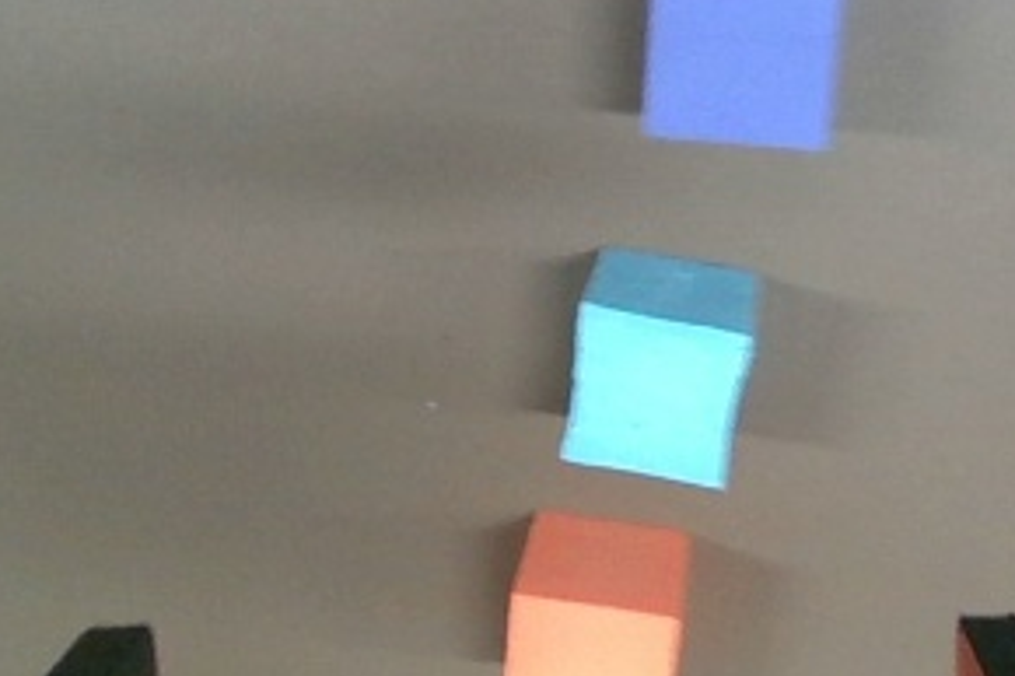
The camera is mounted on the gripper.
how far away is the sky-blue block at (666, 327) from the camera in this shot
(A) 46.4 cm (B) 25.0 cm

A

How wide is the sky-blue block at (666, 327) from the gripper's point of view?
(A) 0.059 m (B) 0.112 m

A

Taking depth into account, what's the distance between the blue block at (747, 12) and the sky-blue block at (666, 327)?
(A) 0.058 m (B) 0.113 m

B

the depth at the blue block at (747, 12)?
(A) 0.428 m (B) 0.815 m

A

